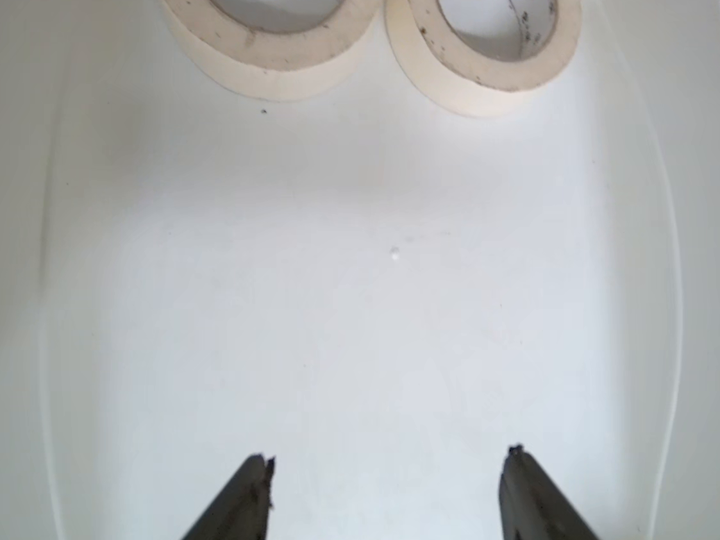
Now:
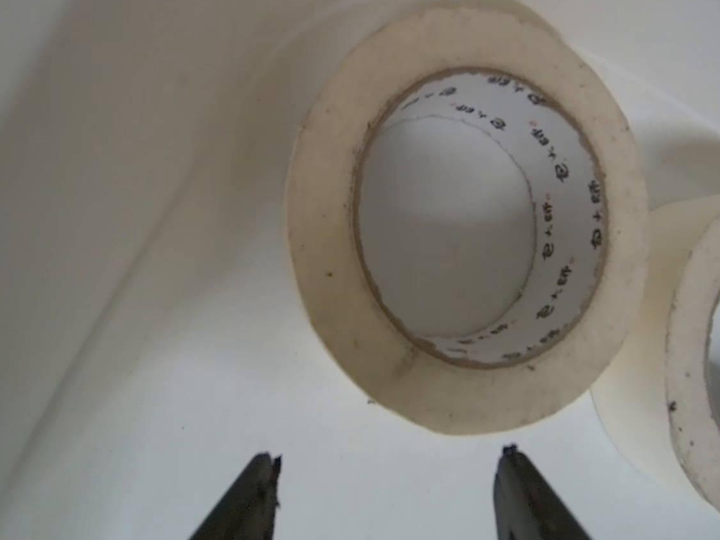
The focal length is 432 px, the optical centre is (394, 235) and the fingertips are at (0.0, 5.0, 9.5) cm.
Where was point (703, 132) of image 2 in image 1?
out of view
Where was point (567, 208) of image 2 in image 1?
out of view
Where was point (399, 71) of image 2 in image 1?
out of view
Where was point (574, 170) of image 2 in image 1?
out of view
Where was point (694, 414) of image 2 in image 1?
[439, 32]
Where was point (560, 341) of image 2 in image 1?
[338, 9]
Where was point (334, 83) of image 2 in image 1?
out of view
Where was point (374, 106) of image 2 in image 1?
out of view
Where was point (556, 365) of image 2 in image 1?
[340, 21]
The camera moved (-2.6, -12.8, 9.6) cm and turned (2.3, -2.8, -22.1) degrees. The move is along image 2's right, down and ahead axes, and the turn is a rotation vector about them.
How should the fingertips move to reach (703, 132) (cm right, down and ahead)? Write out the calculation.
Same point in image 1: out of view, so can't triangulate
Depth by eye ≈ 17.2 cm
Right of the camera ≈ 12.3 cm
Down from the camera ≈ -3.8 cm
Offset = (right, down, depth) - fingertips = (12.3, -3.8, 17.2) - (0.0, 5.0, 9.5) = (12.3, -8.8, 7.7) cm
Would the fingertips close on that exact spot? no
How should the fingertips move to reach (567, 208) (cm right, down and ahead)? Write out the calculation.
Same point in image 1: out of view, so can't triangulate
Depth by eye ≈ 14.8 cm
Right of the camera = (x - centre x) * depth / focal length = (567 - 394) * 14.8 / 432 = 5.9 cm
Down from the camera = (y - centre y) * depth / focal length = (208 - 235) * 14.8 / 432 = -0.9 cm
Offset = (right, down, depth) - fingertips = (5.9, -0.9, 14.8) - (0.0, 5.0, 9.5) = (5.9, -5.9, 5.3) cm
Would the fingertips close on that exact spot? no
